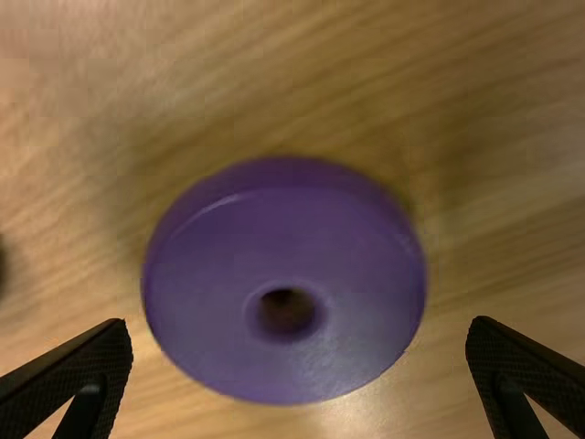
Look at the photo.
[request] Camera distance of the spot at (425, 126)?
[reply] It's roughly 3.6 in from the lens.
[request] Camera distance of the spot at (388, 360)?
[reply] It's roughly 3.9 in from the lens.
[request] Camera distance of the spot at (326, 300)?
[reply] It's roughly 3.5 in from the lens.
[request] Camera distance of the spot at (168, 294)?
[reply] It's roughly 3.5 in from the lens.
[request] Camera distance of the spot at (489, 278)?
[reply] It's roughly 4.5 in from the lens.
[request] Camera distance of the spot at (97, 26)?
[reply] It's roughly 3.1 in from the lens.
